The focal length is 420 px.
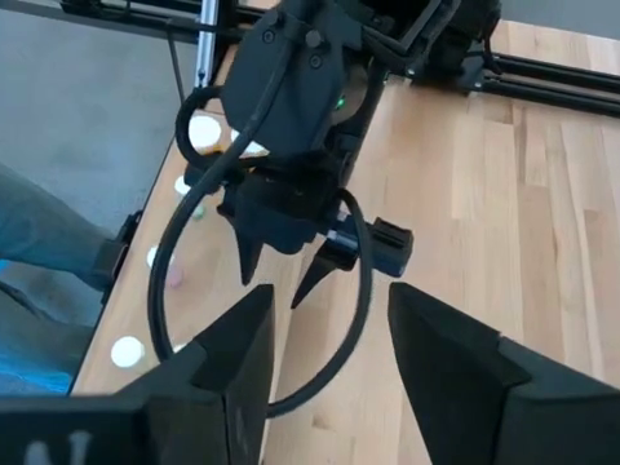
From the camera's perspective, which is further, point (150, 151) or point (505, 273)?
point (150, 151)

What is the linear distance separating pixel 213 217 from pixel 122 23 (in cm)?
42.4

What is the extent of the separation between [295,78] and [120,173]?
1.48 meters

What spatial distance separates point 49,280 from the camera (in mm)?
1283

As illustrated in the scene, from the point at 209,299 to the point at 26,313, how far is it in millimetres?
551

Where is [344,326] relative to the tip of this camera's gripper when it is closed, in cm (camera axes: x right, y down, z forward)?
(3.3, 9.4, 39.2)

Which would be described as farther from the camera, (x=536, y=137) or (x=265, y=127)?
(x=536, y=137)

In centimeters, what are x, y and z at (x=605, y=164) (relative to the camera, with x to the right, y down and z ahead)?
(44.8, -10.3, 64.2)

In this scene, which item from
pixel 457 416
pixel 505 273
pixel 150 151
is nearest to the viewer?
pixel 457 416

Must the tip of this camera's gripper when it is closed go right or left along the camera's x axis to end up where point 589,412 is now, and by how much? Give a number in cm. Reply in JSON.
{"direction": "right", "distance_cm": 2.3}

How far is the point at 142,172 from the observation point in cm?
152.2

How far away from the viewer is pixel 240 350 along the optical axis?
0.224ft

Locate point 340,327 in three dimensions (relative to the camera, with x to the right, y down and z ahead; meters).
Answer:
(0.035, 0.113, 0.500)

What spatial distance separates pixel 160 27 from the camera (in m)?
0.68

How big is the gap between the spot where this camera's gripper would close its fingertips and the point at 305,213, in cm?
15.0

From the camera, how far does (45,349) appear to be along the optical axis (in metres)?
0.80

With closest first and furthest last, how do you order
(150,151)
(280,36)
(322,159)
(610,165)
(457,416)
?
(457,416) < (280,36) < (322,159) < (610,165) < (150,151)

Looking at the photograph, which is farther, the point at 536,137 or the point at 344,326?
the point at 536,137

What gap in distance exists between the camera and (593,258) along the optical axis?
56.8 cm

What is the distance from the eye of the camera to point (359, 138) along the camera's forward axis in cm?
29.7

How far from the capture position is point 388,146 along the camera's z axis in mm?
626

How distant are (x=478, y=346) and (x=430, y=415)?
21mm

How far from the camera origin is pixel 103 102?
165.5 centimetres

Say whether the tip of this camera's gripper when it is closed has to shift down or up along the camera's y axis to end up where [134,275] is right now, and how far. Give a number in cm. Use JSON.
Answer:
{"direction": "down", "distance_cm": 3.0}

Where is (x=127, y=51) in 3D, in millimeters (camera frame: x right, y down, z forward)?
(-804, -797, 1792)

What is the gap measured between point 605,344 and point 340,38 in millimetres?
519

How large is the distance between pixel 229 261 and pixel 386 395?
0.765 ft
